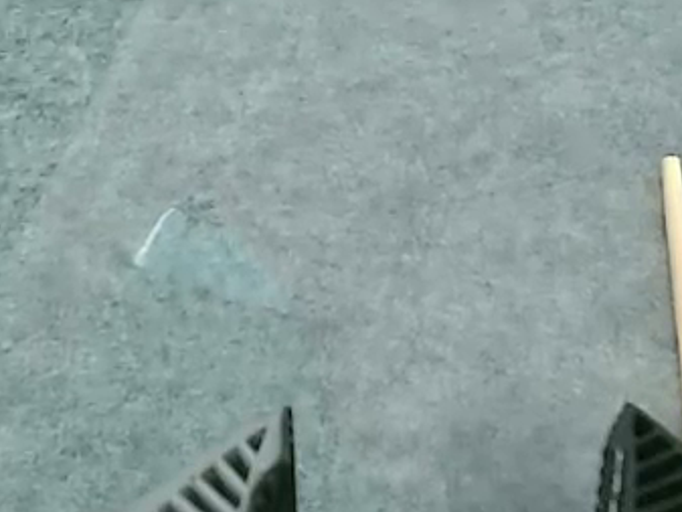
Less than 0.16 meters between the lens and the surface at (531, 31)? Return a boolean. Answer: false
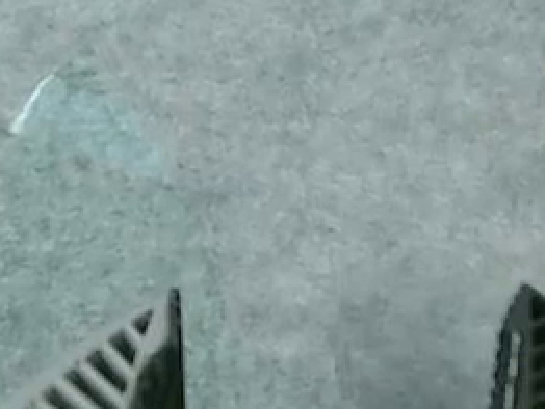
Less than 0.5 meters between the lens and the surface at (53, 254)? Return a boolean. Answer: true
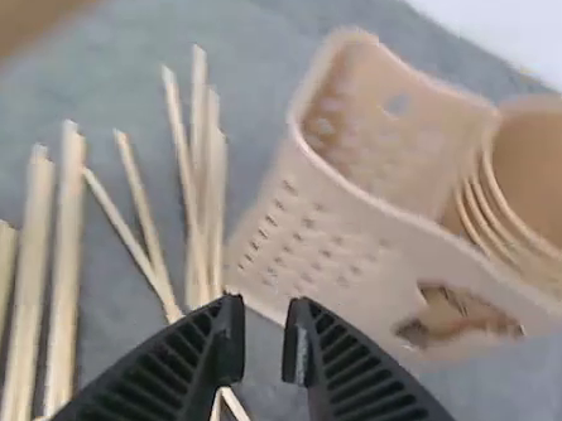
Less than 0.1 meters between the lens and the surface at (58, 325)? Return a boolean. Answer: false
